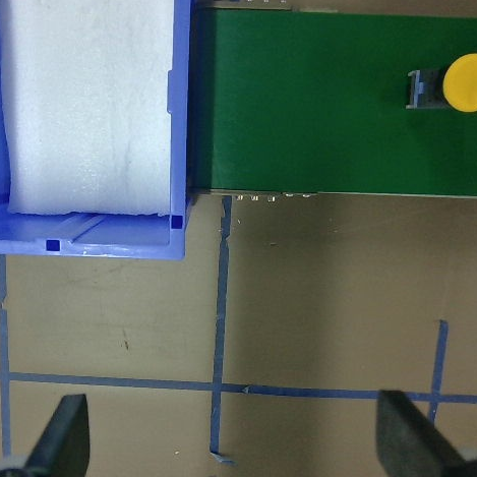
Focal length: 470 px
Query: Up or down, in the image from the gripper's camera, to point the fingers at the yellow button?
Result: Go up to aim at the yellow button.
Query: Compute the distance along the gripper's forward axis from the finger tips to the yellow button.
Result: Roughly 187 mm ahead of the tips.
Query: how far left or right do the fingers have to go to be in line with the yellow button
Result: 182 mm to the right to line up with the yellow button.
